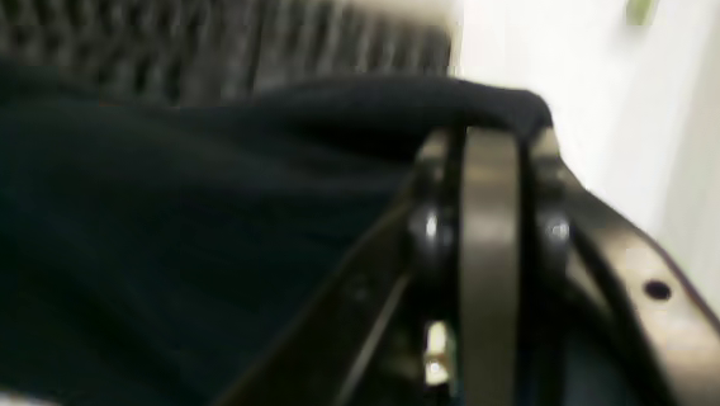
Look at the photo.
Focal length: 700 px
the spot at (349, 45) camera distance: 53.5 centimeters
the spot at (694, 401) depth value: 6.0 centimeters
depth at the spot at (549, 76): 55.7 centimeters
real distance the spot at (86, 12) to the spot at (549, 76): 33.3 centimeters
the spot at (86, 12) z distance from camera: 51.3 centimeters
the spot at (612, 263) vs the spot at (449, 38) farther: the spot at (449, 38)
